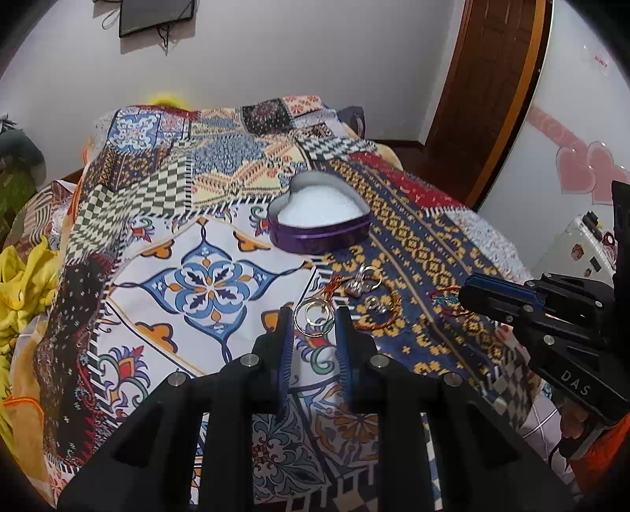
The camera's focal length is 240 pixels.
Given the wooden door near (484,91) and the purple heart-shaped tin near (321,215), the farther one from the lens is the wooden door.
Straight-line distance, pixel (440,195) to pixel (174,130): 586 millimeters.
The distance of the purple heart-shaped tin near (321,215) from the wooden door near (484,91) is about 1927 millimeters.
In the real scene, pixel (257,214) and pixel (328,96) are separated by 1483 millimeters, point to point.
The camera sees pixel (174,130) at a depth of 455 millimeters.
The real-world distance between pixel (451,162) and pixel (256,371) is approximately 2131 millimeters.
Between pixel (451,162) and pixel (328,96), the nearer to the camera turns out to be pixel (328,96).
